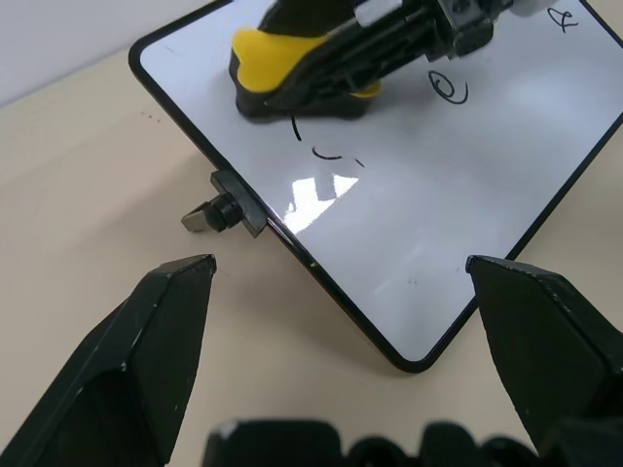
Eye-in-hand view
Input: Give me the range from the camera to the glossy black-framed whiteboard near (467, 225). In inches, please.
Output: 7.0 inches
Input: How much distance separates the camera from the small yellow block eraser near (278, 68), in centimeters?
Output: 15.4 centimeters
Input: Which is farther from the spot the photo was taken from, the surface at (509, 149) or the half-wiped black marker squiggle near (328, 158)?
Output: The surface at (509, 149)
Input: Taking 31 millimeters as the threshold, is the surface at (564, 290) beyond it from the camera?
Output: Yes
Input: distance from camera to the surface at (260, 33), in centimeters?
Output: 15.5 centimeters
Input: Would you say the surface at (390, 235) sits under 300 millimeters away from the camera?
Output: Yes
